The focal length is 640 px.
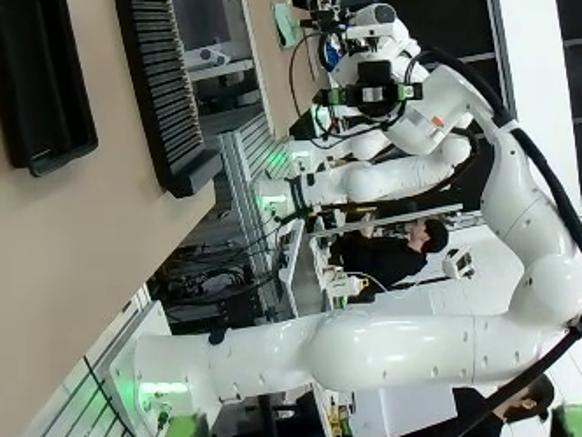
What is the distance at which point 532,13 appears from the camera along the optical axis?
4771 mm

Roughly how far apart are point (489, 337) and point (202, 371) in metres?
0.446

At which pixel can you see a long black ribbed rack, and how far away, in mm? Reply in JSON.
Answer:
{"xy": [156, 39], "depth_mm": 910}

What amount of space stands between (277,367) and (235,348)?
0.235 feet

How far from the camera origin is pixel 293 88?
2295 mm

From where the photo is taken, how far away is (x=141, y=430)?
3.026 ft

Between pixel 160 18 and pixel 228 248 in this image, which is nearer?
pixel 160 18

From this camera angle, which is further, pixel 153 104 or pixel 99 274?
pixel 153 104

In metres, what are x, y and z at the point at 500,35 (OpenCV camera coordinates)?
(1.703, -1.524, 4.890)

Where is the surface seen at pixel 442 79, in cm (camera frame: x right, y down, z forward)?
(24.1, -22.4, 98.3)

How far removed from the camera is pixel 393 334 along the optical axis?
931 mm

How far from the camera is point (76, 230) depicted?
0.642 metres

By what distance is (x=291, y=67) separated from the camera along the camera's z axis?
2.377 m

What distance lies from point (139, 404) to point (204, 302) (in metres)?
1.297

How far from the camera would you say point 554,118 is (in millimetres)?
5031

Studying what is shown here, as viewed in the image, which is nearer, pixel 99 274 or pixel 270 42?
pixel 99 274

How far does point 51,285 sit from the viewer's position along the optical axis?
572 millimetres

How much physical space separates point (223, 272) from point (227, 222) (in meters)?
0.285
